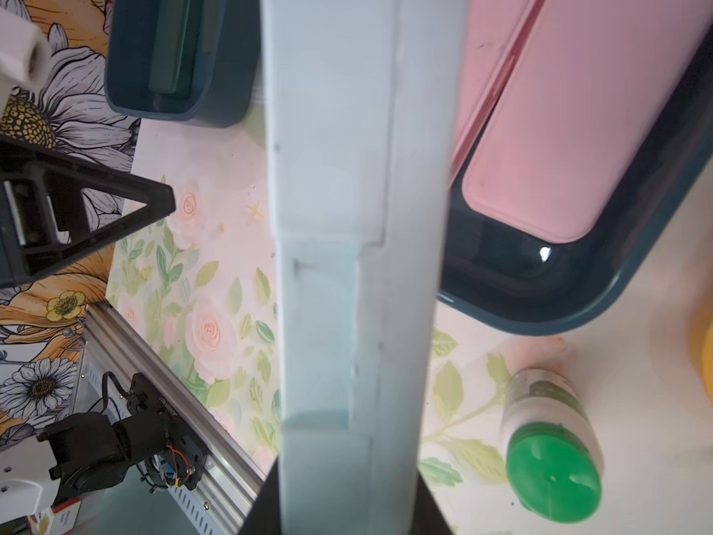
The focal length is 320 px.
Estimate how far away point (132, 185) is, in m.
0.187
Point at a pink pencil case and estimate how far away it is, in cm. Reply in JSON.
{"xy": [618, 30], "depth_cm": 20.0}
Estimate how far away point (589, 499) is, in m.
0.149
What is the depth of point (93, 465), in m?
0.368
